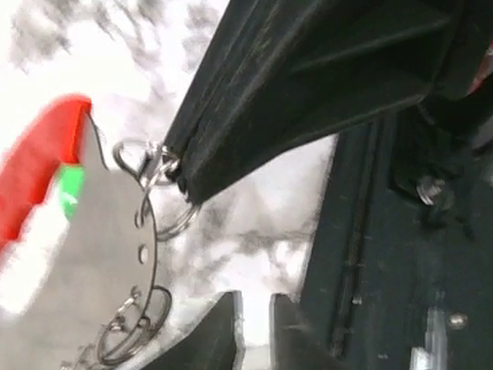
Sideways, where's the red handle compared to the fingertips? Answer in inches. 2.3 to the left
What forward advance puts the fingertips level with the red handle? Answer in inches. 1.5
